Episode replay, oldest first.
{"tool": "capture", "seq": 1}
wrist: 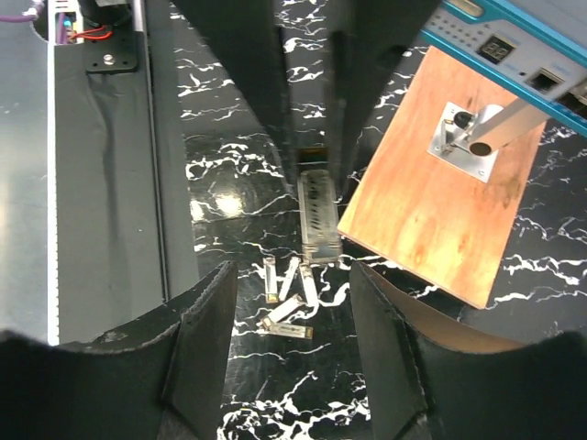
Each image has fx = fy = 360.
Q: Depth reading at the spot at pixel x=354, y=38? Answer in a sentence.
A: The camera is separated from the spot at pixel x=354, y=38 by 3.4 in.
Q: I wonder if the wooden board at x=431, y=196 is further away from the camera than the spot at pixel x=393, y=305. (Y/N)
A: Y
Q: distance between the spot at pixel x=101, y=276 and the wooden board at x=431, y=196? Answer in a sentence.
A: Measured point to point, the spot at pixel x=101, y=276 and the wooden board at x=431, y=196 are 17.5 in apart.
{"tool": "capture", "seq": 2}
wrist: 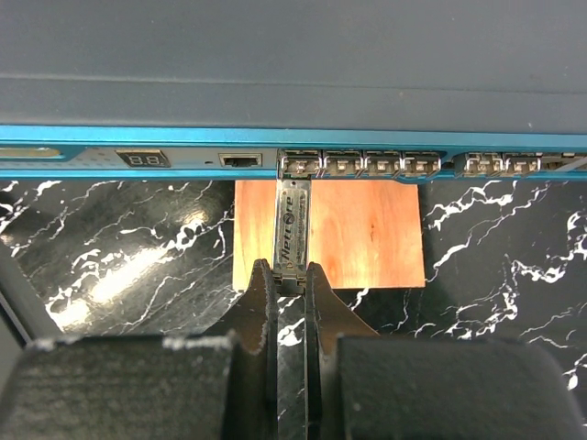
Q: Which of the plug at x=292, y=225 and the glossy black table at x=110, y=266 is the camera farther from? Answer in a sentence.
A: Between the plug at x=292, y=225 and the glossy black table at x=110, y=266, the more distant from the lens is the glossy black table.
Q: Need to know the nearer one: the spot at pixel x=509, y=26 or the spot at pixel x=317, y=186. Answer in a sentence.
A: Weighing the spot at pixel x=509, y=26 against the spot at pixel x=317, y=186 for camera distance, the nearer is the spot at pixel x=509, y=26.
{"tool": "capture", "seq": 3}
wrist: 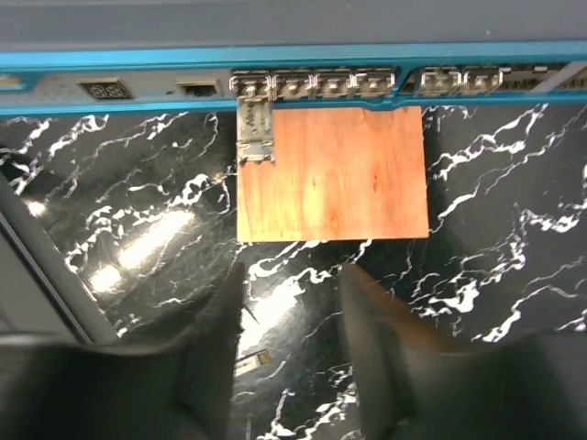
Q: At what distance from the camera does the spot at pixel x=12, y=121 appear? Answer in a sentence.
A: Along the camera's viewing axis, the spot at pixel x=12, y=121 is 18.2 in out.
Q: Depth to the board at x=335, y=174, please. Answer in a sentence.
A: The board at x=335, y=174 lies at roughly 16.7 in from the camera.
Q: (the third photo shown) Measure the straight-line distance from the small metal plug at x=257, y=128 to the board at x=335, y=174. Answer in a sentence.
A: From the small metal plug at x=257, y=128 to the board at x=335, y=174 it is 11.7 in.
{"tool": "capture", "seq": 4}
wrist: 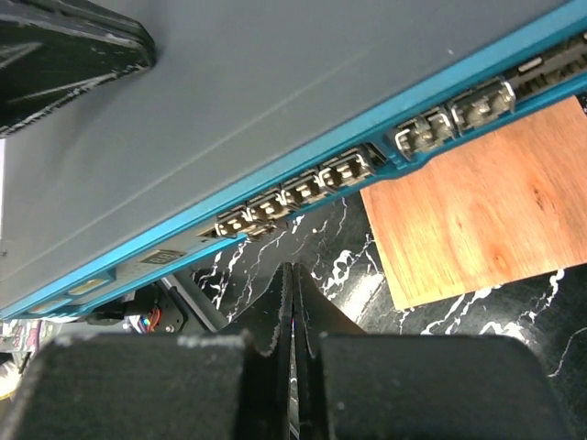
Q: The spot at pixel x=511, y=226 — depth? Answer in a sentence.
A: The range from the camera to the spot at pixel x=511, y=226 is 13.3 in.
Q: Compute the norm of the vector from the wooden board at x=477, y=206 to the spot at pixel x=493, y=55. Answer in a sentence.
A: As the crow flies, the wooden board at x=477, y=206 to the spot at pixel x=493, y=55 is 12.2 in.
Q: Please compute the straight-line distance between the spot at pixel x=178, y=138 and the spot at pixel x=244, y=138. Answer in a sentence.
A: The spot at pixel x=244, y=138 lies at a distance from the spot at pixel x=178, y=138 of about 1.3 in.
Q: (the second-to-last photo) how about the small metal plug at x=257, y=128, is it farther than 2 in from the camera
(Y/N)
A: Y
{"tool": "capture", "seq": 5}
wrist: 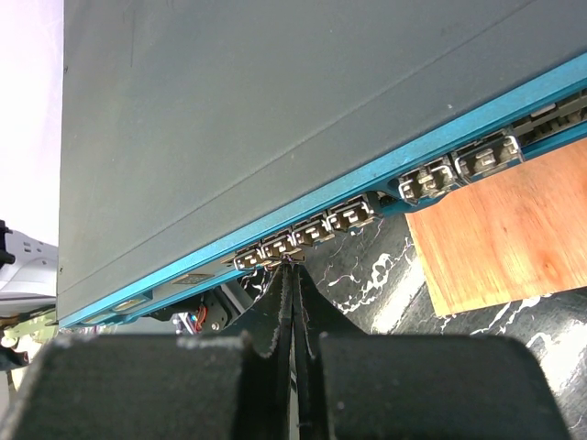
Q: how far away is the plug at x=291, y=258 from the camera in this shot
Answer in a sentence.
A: The camera sees the plug at x=291, y=258 at a depth of 5.3 in.
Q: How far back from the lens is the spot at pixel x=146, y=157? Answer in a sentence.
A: From the viewpoint of this photo, the spot at pixel x=146, y=157 is 6.6 in away.
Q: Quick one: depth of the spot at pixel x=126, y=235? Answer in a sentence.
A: The camera depth at the spot at pixel x=126, y=235 is 6.7 in.
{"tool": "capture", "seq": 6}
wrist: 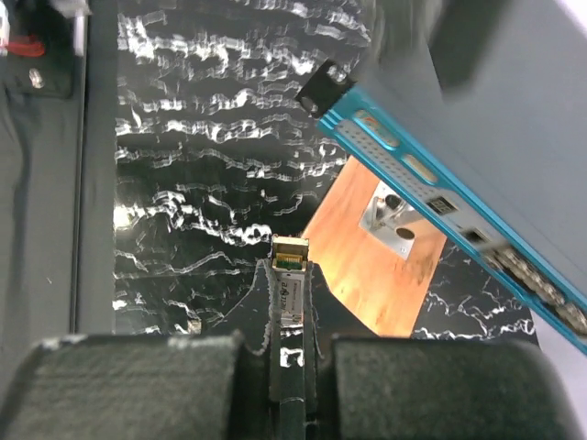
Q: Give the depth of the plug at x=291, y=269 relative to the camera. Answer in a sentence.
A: From the look of it, the plug at x=291, y=269 is 5.1 in from the camera.
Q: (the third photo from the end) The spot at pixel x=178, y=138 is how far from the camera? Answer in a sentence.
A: Looking through the camera, the spot at pixel x=178, y=138 is about 5.2 in away.
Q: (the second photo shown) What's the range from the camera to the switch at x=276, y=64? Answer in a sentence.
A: From the look of it, the switch at x=276, y=64 is 4.7 in from the camera.
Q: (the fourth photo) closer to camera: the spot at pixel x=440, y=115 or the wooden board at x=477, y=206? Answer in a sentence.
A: Between the spot at pixel x=440, y=115 and the wooden board at x=477, y=206, the one more in the foreground is the spot at pixel x=440, y=115.
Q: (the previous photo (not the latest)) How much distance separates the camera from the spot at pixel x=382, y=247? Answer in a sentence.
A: Looking through the camera, the spot at pixel x=382, y=247 is about 17.5 in away.
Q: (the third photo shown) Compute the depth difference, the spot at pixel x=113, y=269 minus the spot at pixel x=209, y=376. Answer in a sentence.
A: The depth offset of the spot at pixel x=113, y=269 relative to the spot at pixel x=209, y=376 is 13.7 in.
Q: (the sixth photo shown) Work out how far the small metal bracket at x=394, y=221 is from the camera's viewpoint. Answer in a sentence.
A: The camera is separated from the small metal bracket at x=394, y=221 by 21.5 in.
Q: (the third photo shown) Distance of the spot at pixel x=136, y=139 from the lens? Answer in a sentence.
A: The distance from the camera to the spot at pixel x=136, y=139 is 17.8 in.
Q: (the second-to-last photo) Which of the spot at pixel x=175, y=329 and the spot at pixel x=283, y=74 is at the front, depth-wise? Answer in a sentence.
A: In the depth comparison of the spot at pixel x=175, y=329 and the spot at pixel x=283, y=74, the closer one is the spot at pixel x=283, y=74.
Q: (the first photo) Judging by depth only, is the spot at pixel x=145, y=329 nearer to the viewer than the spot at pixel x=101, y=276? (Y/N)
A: Y
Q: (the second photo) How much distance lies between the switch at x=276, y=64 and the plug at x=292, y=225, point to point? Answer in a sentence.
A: Measured point to point, the switch at x=276, y=64 and the plug at x=292, y=225 are 2.2 in apart.
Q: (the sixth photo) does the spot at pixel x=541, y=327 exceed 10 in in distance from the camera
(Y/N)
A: Y
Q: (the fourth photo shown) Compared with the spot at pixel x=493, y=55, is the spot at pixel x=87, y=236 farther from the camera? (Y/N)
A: Y
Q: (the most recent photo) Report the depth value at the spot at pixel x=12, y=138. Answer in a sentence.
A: The camera's distance to the spot at pixel x=12, y=138 comes out to 16.6 in.
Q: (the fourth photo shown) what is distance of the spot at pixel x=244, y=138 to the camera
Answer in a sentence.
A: The z-distance from the camera to the spot at pixel x=244, y=138 is 4.5 in.
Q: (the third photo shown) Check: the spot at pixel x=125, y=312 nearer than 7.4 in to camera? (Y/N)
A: N
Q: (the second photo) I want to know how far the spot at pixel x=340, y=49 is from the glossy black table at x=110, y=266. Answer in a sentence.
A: distance from the spot at pixel x=340, y=49 to the glossy black table at x=110, y=266 is roughly 15.7 in
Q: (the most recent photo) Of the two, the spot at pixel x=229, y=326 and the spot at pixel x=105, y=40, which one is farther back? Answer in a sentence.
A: Between the spot at pixel x=229, y=326 and the spot at pixel x=105, y=40, the one lying at greater depth is the spot at pixel x=105, y=40.
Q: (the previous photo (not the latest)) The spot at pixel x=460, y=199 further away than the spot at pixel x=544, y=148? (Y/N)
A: Y
